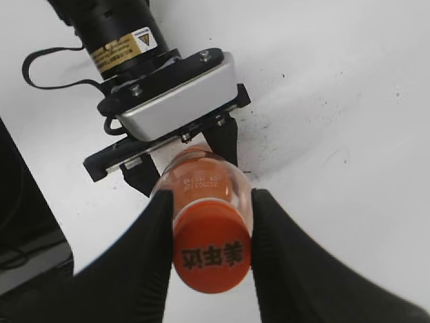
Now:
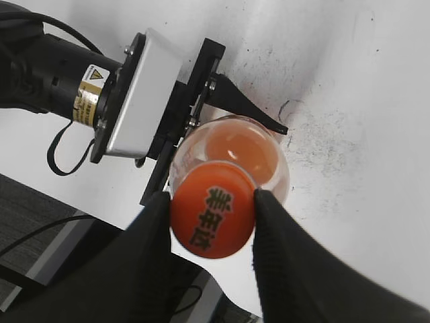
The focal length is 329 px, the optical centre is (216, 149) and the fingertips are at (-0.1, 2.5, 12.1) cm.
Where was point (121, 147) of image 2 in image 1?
[137, 122]
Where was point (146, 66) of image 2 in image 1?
[209, 80]
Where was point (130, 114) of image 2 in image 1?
[168, 103]
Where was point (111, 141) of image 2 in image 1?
[133, 110]
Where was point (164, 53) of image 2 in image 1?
[229, 81]
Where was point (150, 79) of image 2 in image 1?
[204, 91]
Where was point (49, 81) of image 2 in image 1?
[103, 10]
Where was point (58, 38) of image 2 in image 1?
out of view
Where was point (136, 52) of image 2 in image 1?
[209, 62]
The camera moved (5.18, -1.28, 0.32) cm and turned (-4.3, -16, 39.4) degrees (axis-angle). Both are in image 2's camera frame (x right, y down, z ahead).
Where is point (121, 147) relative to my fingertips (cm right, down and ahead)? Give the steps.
Match in image 1: (137, 122)
Lens distortion: small
With the camera's turn undone = (137, 122) rotated by (4.3, 16, -39.4) degrees = (216, 125)
Shift in x = 216 − 121 = 95 px
Pixels from centre = 216 − 216 = 0 px
Depth = (focal length × move right − pixels from centre × move ahead) ÷ shift = (329 × 5.18 − 0 × 0.32) ÷ 95 = (1704.22 − 0) ÷ 95 = 1704.22 ÷ 95 = 17.9 cm
Right of the camera = (x − centre x) × depth ÷ focal length = (121 − 216) × 17.9 ÷ 329 = -5.2 cm
Down from the camera = (y − centre y) × depth ÷ focal length = (147 − 149) × 17.9 ÷ 329 = -0.1 cm
From the fingertips = (right, down, depth) − fingertips = (-5.2, -0.1, 17.9) − (-0.1, 2.5, 12.1) = (-5.1, -2.6, 5.8) cm
If I closed now, would that point be between the fingertips? no
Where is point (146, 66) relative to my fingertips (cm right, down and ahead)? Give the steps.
Match in image 1: (209, 80)
Lens distortion: small
With the camera's turn undone = (209, 80) rotated by (4.3, 16, -39.4) degrees = (243, 44)
Shift in x = 243 − 146 = 97 px
Pixels from centre = 243 − 216 = 27 px
Depth = (focal length × move right − pixels from centre × move ahead) ÷ shift = (329 × 5.18 − 27 × 0.32) ÷ 97 = (1704.22 − 8.64) ÷ 97 = 1695.58 ÷ 97 = 17.5 cm
Right of the camera = (x − centre x) × depth ÷ focal length = (146 − 216) × 17.5 ÷ 329 = -3.7 cm
Down from the camera = (y − centre y) × depth ÷ focal length = (66 − 149) × 17.5 ÷ 329 = -4.4 cm
From the fingertips = (right, down, depth) − fingertips = (-3.7, -4.4, 17.5) − (-0.1, 2.5, 12.1) = (-3.6, -6.9, 5.4) cm
If I closed now, would that point be between the fingertips? no
